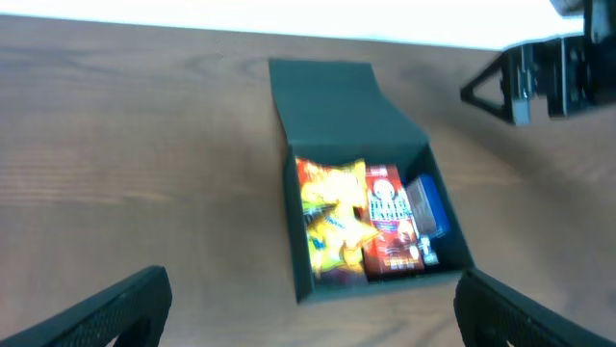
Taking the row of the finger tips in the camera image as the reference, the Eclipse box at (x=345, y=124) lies above it.
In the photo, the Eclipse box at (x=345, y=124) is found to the right of the gripper.
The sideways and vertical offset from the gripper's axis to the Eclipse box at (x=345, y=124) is 1.9 inches to the right and 2.4 inches down.
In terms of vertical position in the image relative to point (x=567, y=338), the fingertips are further up.
